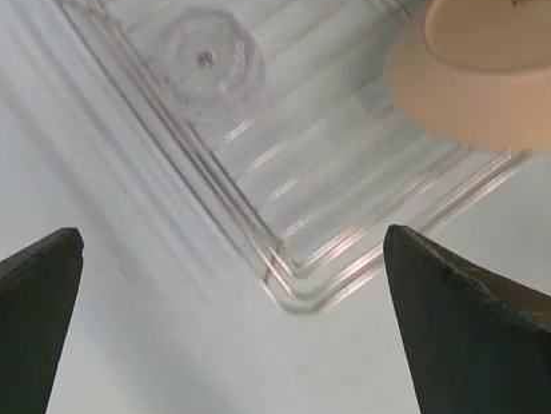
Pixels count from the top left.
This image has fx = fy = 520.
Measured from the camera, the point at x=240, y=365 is forty-five centimetres away.
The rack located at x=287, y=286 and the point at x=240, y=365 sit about eight centimetres from each other.
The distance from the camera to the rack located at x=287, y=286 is forty-five centimetres.
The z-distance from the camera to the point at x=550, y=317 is eight centimetres.
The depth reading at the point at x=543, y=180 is forty-five centimetres.
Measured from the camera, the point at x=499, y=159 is forty-four centimetres away.
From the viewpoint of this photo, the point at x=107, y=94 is forty-three centimetres away.
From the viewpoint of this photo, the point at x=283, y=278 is forty-five centimetres away.
